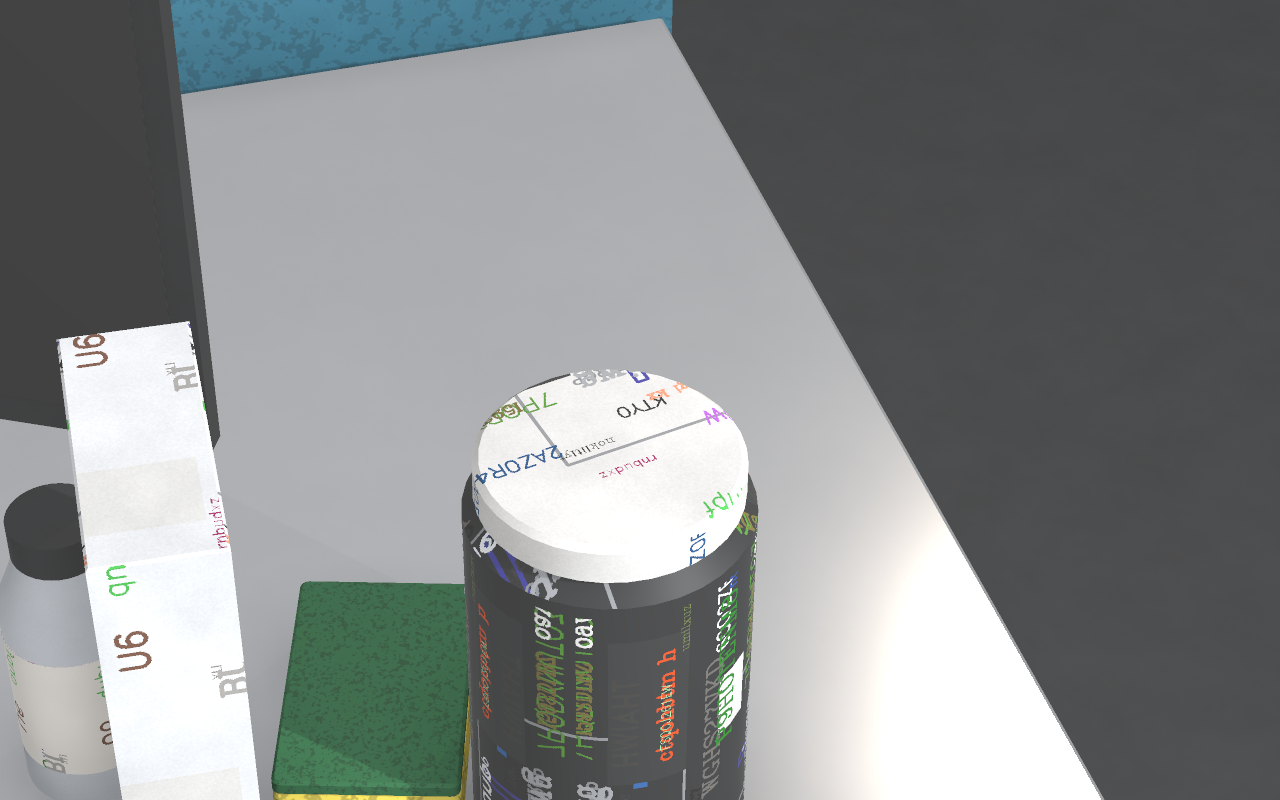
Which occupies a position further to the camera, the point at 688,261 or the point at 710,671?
the point at 688,261

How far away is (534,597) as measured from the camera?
2.645 ft

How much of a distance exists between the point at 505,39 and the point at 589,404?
0.476 metres

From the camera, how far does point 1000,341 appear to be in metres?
2.549

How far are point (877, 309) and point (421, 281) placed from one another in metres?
1.484

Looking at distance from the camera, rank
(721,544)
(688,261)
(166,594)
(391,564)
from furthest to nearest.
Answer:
(688,261)
(391,564)
(721,544)
(166,594)

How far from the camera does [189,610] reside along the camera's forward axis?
0.732m

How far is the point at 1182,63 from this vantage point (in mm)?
2894

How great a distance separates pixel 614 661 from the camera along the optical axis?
0.816 metres

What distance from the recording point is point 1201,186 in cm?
273.2

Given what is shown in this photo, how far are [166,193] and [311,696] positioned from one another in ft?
0.595

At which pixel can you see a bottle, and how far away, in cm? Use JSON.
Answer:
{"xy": [55, 649], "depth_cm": 87.2}

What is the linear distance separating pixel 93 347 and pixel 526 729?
0.572 ft

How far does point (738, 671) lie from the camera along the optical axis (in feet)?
2.798

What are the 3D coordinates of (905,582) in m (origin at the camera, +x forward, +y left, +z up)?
(1.002, -0.094, -0.065)

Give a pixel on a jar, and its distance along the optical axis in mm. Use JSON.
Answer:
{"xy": [609, 593], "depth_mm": 802}

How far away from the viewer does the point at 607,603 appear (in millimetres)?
802

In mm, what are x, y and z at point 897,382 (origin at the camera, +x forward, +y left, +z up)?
(2504, -228, 15)

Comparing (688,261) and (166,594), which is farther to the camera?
(688,261)
